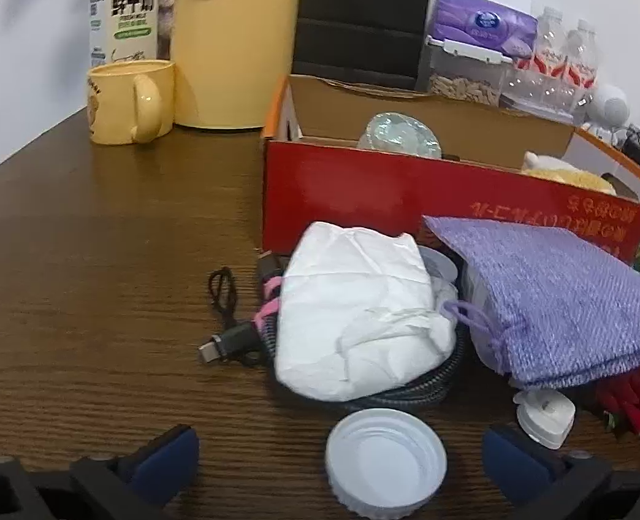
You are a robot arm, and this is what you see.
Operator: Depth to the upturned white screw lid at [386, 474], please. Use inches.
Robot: 5.4
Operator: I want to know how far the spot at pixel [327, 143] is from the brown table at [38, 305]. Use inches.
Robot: 12.6
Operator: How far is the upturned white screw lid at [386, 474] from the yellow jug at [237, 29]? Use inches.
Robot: 17.2
